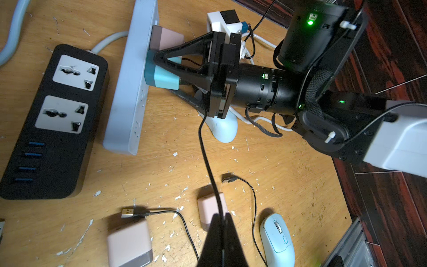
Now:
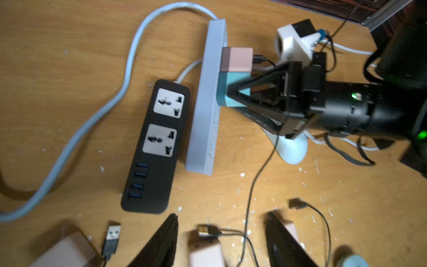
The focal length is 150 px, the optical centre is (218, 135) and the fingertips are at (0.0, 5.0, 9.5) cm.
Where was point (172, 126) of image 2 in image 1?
[82, 99]
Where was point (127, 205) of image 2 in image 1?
[10, 191]
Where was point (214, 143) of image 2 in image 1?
[141, 122]
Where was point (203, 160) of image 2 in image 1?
[127, 139]
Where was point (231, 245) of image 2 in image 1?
[162, 223]
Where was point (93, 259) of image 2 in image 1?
out of view
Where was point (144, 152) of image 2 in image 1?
[37, 128]
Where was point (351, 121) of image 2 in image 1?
[262, 97]
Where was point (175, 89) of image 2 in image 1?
[86, 58]
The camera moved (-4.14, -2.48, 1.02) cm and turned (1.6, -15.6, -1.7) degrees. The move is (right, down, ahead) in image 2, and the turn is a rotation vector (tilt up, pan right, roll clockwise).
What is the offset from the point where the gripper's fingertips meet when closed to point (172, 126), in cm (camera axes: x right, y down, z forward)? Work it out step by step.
In image 1: (82, 99)
Lens distortion: small
Without the rotation = (82, 99) rotated by (-1.6, 15.6, 1.7) degrees = (144, 106)
Disparity in x = 144 − 172 = -28 px
Pixels from centre = 144 − 218 = -74 px
Depth = (focal length × move right − pixels from centre × move ahead) / disparity = (150 × (-4.14) − (-74) × 1.02) / (-28) = (-621 − (-75.48)) / (-28) = -545.52 / (-28) = 19.5 cm
Right of the camera = (x − centre x) × depth / focal length = (172 − 218) × 19.5 / 150 = -6.0 cm
Down from the camera = (y − centre y) × depth / focal length = (126 − 135) × 19.5 / 150 = -1.2 cm
From the fingertips = (right, down, depth) − fingertips = (-6.0, -1.2, 19.5) − (0.0, 5.0, 9.5) = (-6.0, -6.2, 10.0) cm
Between the fingers? no
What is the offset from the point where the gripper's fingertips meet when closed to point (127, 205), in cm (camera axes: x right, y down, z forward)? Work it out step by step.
In image 1: (10, 191)
Lens distortion: small
Without the rotation = (10, 191) rotated by (-1.6, 15.6, 1.7) degrees = (96, 177)
Disparity in x = 96 − 127 = -31 px
Pixels from centre = 96 − 218 = -122 px
Depth = (focal length × move right − pixels from centre × move ahead) / disparity = (150 × (-4.14) − (-122) × 1.02) / (-31) = (-621 − (-124.44)) / (-31) = -496.56 / (-31) = 16.0 cm
Right of the camera ≈ -9.7 cm
Down from the camera ≈ 7.0 cm
From the fingertips = (right, down, depth) − fingertips = (-9.7, 7.0, 16.0) − (0.0, 5.0, 9.5) = (-9.7, 2.0, 6.5) cm
Between the fingers? no
